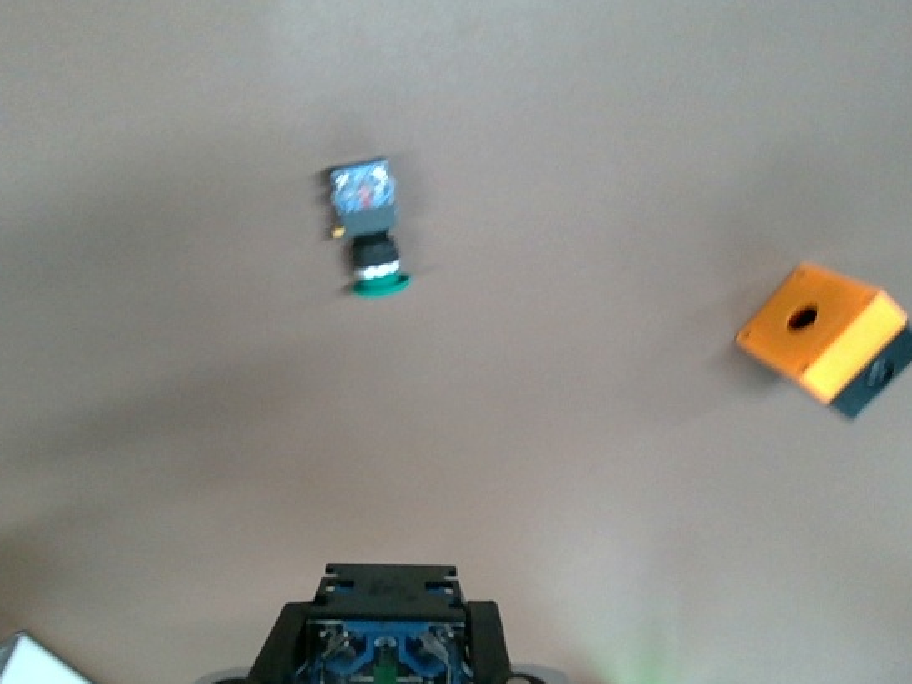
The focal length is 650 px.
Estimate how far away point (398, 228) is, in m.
0.406
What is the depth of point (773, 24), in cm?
39.0
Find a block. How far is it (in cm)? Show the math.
Pixel: (829, 330)
Endpoints: (778, 289), (887, 384)
Size in pixels = √((887 - 778)² + (384 - 289)²) = 145 px
Physical size ≈ 9.7 cm
Distance = focal length × physical size / size in pixels = 650 × 9.7 / 145 = 43.5 cm
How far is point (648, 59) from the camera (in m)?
0.386
